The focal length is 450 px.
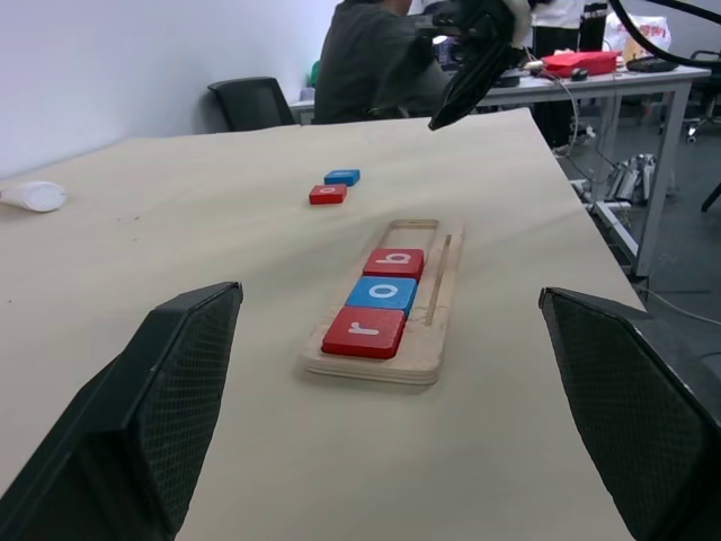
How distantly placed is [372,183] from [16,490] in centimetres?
42.7

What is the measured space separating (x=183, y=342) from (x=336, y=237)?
0.908ft

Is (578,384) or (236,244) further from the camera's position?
(236,244)

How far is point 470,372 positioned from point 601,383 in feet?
0.387

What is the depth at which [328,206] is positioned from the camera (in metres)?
0.410

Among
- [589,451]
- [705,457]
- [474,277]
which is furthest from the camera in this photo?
[474,277]

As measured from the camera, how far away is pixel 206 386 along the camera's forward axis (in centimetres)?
7.9

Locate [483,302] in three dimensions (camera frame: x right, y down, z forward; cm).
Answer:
(6.8, 1.7, 24.3)

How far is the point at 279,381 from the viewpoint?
0.659 feet

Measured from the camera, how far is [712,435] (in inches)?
2.20

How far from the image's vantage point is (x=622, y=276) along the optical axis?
24.9cm

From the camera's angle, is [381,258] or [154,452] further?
[381,258]

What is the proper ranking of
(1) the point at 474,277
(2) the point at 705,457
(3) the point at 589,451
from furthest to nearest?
(1) the point at 474,277 → (3) the point at 589,451 → (2) the point at 705,457

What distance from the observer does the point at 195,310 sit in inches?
3.02

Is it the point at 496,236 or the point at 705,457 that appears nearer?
the point at 705,457

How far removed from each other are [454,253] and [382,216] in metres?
0.101

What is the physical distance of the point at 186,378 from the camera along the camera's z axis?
7.1 centimetres

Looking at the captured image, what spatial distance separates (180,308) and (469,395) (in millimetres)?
136

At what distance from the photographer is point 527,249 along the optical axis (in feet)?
0.959

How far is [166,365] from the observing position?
0.065 meters

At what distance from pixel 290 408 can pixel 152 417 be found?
0.424ft

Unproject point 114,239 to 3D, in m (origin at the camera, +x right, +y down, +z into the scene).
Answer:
(-0.219, -0.028, 0.390)

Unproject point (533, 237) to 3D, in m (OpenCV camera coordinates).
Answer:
(0.122, -0.024, 0.309)
